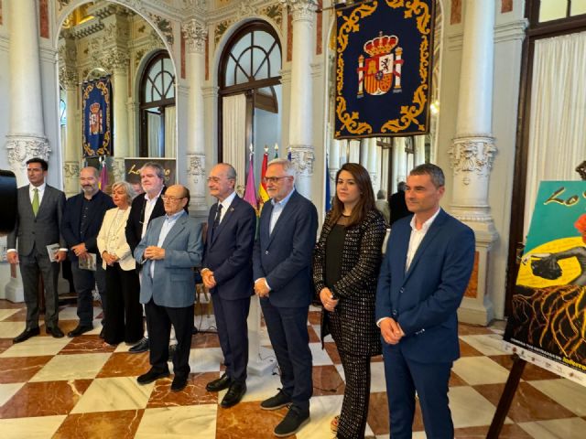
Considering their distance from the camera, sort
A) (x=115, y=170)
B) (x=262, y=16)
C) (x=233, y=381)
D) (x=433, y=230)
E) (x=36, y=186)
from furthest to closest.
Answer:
(x=115, y=170)
(x=262, y=16)
(x=36, y=186)
(x=233, y=381)
(x=433, y=230)

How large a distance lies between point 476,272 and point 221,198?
2.87 m

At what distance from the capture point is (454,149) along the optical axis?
4.13 meters

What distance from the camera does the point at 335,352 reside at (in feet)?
10.7

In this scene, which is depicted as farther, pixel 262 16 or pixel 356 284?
pixel 262 16

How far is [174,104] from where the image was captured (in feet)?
23.5

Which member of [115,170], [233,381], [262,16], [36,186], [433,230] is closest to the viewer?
[433,230]

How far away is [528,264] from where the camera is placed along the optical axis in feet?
6.00

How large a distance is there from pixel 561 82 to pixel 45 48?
5650 mm

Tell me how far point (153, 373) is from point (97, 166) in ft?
21.4

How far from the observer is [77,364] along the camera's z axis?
2.93 meters

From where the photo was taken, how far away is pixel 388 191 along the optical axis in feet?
16.6

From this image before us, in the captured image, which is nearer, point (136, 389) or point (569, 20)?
point (136, 389)

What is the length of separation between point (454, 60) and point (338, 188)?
10.5ft

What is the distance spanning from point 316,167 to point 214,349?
9.59ft

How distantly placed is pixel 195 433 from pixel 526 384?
2256 mm

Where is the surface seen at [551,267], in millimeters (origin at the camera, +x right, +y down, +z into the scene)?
(1160, 216, 1731)

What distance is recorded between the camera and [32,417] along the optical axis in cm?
224

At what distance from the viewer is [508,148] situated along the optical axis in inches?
155

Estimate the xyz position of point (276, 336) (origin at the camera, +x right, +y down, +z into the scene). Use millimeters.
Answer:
(-99, 685, 2266)

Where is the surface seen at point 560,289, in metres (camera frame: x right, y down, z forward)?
(1.15, 0.30, 1.66)

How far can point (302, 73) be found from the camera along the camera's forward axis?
509 cm

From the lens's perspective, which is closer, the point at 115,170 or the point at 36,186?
the point at 36,186
